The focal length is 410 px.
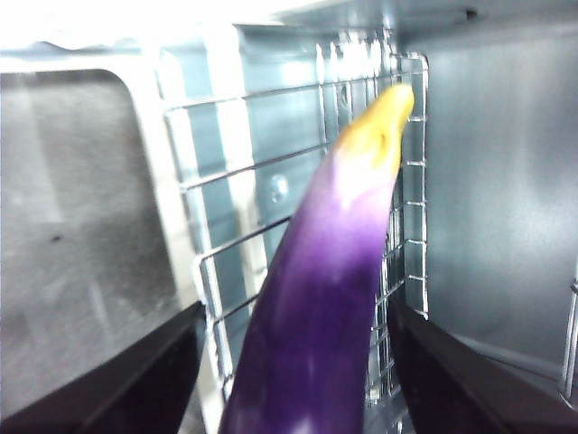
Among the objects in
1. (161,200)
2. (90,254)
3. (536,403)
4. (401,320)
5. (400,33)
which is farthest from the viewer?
(400,33)

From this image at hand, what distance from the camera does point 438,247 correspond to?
306 mm

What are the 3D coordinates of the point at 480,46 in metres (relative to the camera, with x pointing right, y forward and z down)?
(0.110, 0.245, -0.101)

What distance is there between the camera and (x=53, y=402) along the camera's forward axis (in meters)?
0.072

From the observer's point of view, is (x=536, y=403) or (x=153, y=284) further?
(x=153, y=284)

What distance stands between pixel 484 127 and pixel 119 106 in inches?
8.38

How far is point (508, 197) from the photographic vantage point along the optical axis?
26.6 centimetres

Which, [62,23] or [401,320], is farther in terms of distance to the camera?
[62,23]

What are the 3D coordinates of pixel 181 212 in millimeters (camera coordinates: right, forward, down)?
(-57, 203, -1)

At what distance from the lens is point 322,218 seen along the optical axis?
4.47 inches

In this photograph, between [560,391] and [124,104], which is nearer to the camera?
[124,104]

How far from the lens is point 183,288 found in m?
0.212

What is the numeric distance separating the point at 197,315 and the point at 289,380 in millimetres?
32

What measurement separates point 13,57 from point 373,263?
0.141m

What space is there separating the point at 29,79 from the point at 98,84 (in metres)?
0.025

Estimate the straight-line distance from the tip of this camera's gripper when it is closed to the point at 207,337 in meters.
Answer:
0.115

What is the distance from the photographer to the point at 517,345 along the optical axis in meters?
0.300

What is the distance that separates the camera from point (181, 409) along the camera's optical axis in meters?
0.103

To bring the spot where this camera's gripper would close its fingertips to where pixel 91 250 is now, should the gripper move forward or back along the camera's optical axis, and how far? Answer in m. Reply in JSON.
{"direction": "forward", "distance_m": 0.049}

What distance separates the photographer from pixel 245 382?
4.00 inches

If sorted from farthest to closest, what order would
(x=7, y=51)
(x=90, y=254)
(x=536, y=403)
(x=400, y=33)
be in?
(x=400, y=33), (x=90, y=254), (x=7, y=51), (x=536, y=403)

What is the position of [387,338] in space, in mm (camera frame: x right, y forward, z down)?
(69, 305, 92)

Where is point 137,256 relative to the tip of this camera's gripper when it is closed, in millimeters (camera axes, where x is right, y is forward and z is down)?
(-74, 66, -11)

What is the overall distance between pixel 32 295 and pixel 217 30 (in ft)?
0.421

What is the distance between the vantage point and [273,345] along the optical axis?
10.1cm

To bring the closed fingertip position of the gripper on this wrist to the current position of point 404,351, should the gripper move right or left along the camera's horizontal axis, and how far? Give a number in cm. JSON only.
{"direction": "right", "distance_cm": 2.7}
